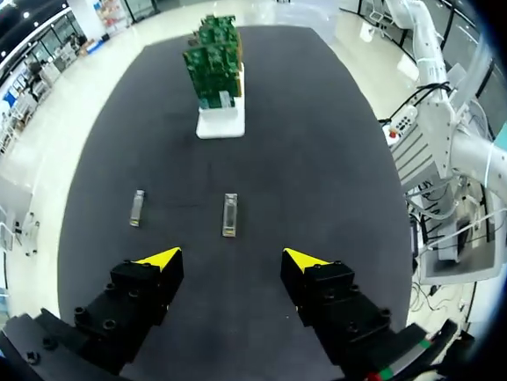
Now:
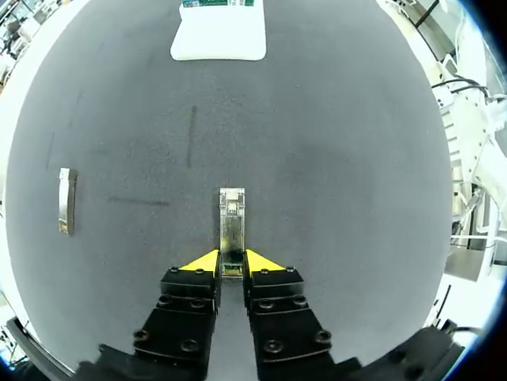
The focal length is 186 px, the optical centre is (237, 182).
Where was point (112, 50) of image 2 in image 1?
[159, 126]
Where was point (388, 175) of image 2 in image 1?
[319, 184]
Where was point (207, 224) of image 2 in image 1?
[218, 214]
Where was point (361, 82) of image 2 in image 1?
[301, 135]
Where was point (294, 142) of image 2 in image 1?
[258, 175]
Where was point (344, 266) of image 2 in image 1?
[293, 235]
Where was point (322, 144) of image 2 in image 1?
[273, 174]
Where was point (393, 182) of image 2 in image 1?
[323, 188]
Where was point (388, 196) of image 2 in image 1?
[320, 196]
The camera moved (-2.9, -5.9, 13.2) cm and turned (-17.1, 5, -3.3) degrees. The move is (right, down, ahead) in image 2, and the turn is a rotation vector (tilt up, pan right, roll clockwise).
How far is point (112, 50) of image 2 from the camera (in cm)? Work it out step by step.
In image 1: (159, 126)
Lens distortion: too large to triangulate
Depth ≈ 12.9 cm
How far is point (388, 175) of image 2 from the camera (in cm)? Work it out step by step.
In image 1: (319, 184)
Lens distortion: too large to triangulate
Depth ≈ 11.7 cm
